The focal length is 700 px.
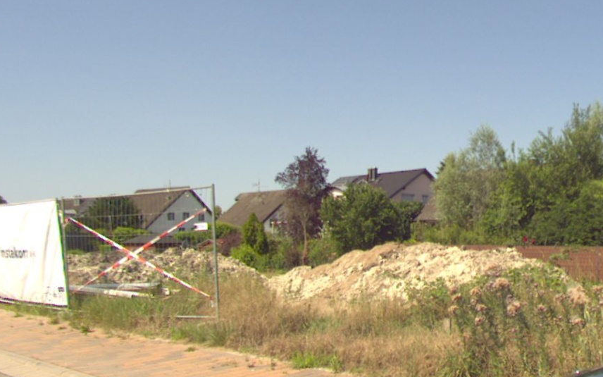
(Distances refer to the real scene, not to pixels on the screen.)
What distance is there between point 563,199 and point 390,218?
531 inches

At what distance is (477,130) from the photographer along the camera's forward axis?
140 feet

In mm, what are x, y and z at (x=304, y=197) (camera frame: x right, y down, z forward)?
(399, 661, 53298)

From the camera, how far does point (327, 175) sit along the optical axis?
180 ft

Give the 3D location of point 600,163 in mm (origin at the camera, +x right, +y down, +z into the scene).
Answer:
(17019, -1449, 37996)

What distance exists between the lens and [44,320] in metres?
12.4

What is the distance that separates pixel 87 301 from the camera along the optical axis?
12317 millimetres

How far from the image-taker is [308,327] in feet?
30.4

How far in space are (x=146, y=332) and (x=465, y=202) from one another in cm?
3503

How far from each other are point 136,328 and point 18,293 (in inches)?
170

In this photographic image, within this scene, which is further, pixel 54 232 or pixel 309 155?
pixel 309 155

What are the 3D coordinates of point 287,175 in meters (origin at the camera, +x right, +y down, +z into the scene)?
(-0.86, -0.95, 54.58)

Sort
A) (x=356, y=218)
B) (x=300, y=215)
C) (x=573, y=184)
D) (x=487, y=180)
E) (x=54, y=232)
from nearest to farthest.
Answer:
(x=54, y=232), (x=573, y=184), (x=487, y=180), (x=356, y=218), (x=300, y=215)

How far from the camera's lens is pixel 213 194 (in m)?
10.2

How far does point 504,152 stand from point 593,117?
668 cm

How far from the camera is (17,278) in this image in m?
13.7

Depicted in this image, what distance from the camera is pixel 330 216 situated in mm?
47527

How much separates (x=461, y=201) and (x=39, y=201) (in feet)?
106

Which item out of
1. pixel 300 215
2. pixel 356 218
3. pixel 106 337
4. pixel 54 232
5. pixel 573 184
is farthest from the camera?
pixel 300 215

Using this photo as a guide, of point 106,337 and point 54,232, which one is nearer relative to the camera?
point 106,337

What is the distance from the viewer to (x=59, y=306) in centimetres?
1256

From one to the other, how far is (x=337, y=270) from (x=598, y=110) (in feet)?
64.7

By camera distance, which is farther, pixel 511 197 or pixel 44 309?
pixel 511 197
